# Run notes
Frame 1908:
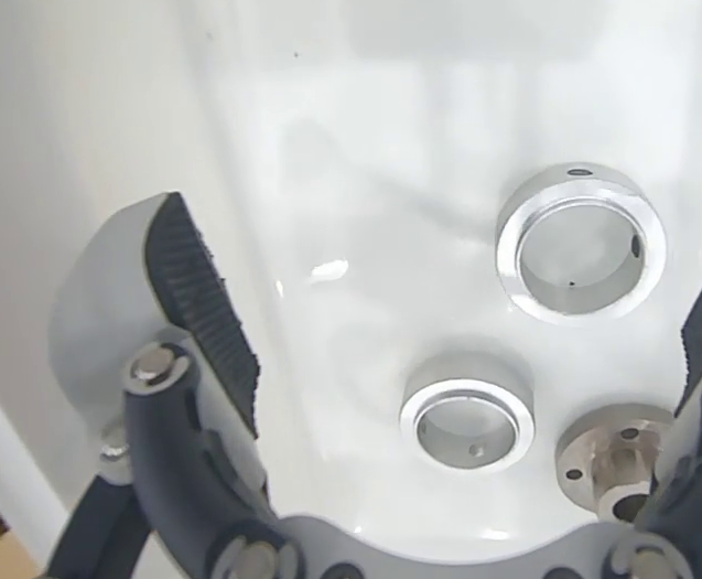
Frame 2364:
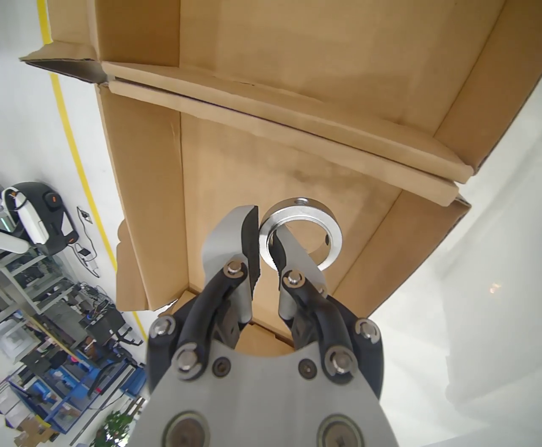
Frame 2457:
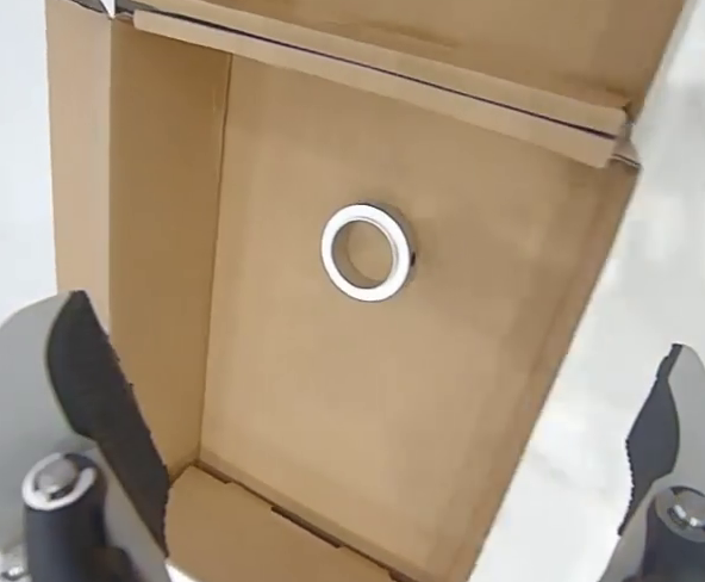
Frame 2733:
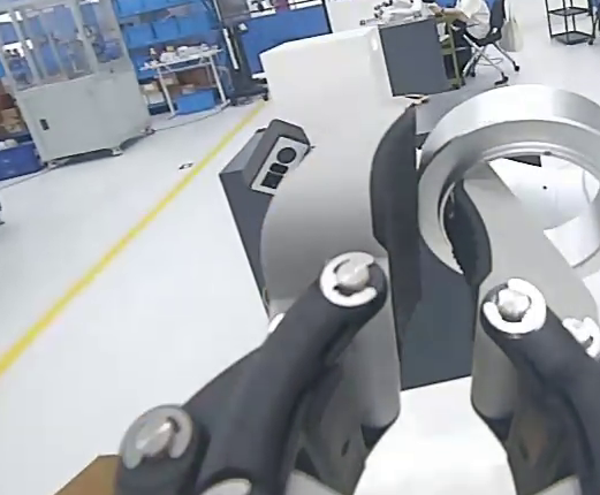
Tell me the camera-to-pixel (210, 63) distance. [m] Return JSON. {"answer_m": 6.781}
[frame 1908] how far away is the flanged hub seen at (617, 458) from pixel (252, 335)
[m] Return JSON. {"answer_m": 0.142}
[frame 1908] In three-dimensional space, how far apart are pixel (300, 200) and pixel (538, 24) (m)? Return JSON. {"answer_m": 0.090}
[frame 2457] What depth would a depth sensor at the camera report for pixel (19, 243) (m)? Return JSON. {"answer_m": 1.597}
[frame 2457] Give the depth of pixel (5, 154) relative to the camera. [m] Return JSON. {"answer_m": 1.507}
